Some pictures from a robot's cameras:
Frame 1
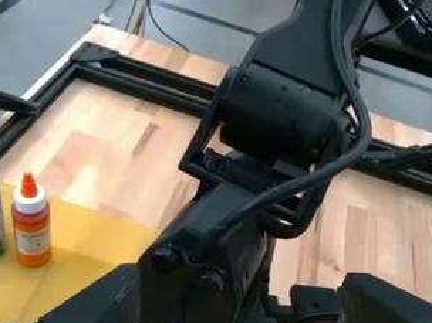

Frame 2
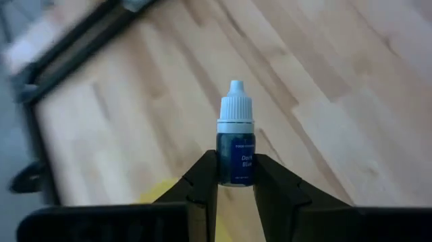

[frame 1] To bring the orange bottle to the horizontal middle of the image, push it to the right.
